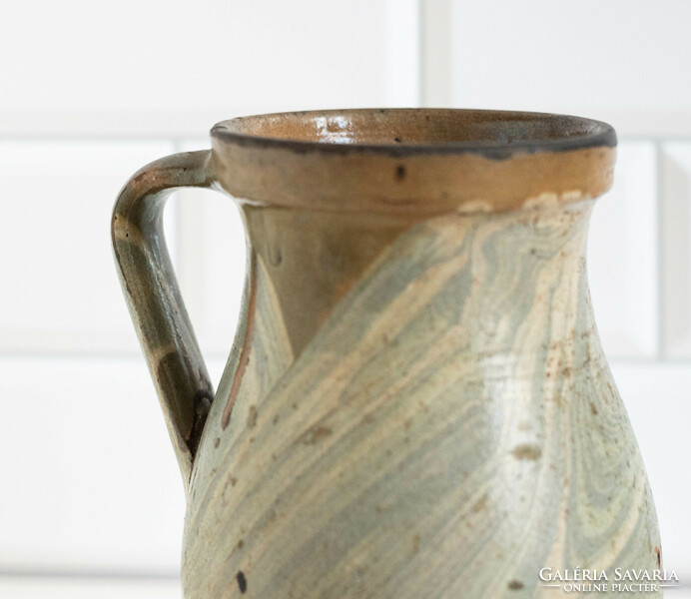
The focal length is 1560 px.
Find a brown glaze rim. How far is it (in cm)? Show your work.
Pixel: (441, 147)
Edge pixels: (211, 132), (615, 135)
Size in pixels = √((615 − 211)² + (135 − 132)²) = 404 px
Actual size ≈ 10.1 cm
Distance = focal length × actual size / size in pixels = 1560 × 10.1 / 404 = 39.0 cm
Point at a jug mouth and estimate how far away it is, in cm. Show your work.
Pixel: (414, 159)
Edge pixels: (214, 159), (612, 159)
Size in pixels = 612 − 214 = 398 px
Actual size ≈ 9.9 cm
Distance = focal length × actual size / size in pixels = 1560 × 9.9 / 398 = 38.8 cm
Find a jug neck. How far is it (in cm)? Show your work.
Pixel: (419, 267)
Edge pixels: (255, 267), (584, 270)
Size in pixels = √((584 − 255)² + (270 − 267)²) = 329 px
Actual size ≈ 8.3 cm
Distance = focal length × actual size / size in pixels = 1560 × 8.3 / 329 = 39.4 cm
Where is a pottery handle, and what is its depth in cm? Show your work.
Pixel: (162, 297)
Edge pixels: (147, 165), (186, 482)
Size in pixels = √((186 − 147)² + (482 − 165)²) = 319 px
Actual size ≈ 9.5 cm
Distance = focal length × actual size / size in pixels = 1560 × 9.5 / 319 = 46.5 cm
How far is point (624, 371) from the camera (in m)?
0.695
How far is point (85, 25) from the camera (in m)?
0.676
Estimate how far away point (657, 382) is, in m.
0.695
